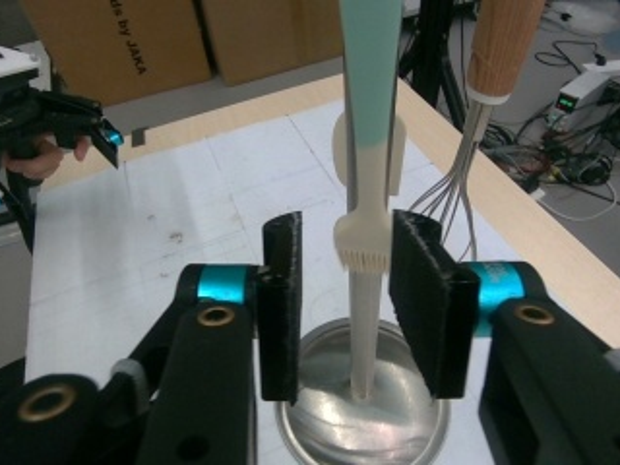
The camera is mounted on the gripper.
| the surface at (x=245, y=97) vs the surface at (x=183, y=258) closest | the surface at (x=183, y=258) |
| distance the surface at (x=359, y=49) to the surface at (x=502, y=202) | 44.3 cm |
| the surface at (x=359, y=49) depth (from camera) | 13.0 cm |
